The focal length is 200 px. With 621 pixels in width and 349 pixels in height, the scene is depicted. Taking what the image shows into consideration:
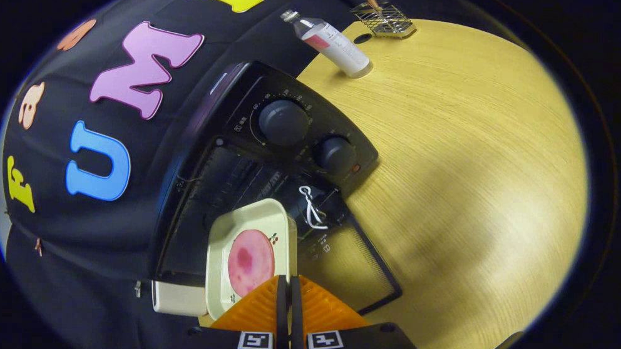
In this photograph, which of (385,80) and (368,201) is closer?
(368,201)

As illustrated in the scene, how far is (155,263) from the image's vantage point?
0.173 meters

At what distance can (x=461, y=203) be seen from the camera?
0.518 ft

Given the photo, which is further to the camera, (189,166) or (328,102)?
(328,102)

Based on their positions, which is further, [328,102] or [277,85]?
[328,102]

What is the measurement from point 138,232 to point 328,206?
79.5cm

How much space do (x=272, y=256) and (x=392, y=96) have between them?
29.5 centimetres

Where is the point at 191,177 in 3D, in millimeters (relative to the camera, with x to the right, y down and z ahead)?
(-93, 0, 143)

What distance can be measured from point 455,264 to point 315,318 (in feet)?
0.473

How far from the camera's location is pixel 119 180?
1.558 feet

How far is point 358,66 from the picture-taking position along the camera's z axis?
32.0cm

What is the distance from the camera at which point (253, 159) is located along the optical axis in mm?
162

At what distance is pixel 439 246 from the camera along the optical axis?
6.18 inches

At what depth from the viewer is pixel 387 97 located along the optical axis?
28.4cm

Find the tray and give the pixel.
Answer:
(251, 256)

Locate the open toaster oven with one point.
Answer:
(257, 169)

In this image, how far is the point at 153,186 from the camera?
0.551 meters

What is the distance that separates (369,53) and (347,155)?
354mm

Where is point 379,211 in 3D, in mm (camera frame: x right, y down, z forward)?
(81, 47, 226)
